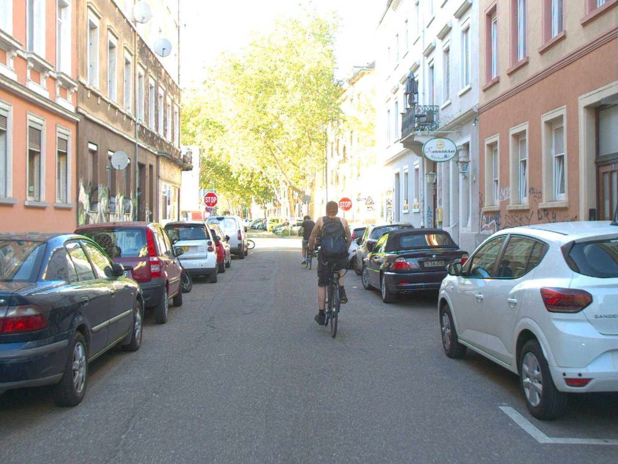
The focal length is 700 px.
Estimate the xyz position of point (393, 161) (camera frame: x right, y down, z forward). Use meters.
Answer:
(4.47, -3.56, 37.37)

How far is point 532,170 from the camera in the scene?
16.6 meters

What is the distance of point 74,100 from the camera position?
20334mm

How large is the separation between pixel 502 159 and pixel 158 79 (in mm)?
20238

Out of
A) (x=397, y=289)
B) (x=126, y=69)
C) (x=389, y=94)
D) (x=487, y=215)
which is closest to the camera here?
(x=397, y=289)

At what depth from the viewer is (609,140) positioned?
13.2m

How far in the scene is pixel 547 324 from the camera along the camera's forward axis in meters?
5.57

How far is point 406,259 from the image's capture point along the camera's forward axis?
43.1 feet

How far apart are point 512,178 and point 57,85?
39.9 ft

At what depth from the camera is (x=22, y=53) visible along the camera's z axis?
16.1m

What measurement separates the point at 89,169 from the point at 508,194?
1258 centimetres

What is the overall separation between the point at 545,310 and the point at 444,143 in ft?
58.5

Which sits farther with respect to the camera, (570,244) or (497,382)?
(497,382)

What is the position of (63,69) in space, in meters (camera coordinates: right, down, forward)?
(-6.93, -4.38, 19.84)

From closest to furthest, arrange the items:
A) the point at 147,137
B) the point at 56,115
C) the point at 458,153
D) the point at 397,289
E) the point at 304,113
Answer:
the point at 397,289
the point at 56,115
the point at 458,153
the point at 147,137
the point at 304,113

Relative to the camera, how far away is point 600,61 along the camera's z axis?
508 inches

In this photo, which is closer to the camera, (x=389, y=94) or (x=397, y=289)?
(x=397, y=289)

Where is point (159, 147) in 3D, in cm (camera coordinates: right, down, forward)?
(-726, -388, 3403)

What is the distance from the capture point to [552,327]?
18.2 ft

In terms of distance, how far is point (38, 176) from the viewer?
17.7 m

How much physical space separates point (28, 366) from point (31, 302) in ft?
1.51

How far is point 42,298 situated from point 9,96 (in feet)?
38.0

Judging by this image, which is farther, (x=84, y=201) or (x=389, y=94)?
(x=389, y=94)
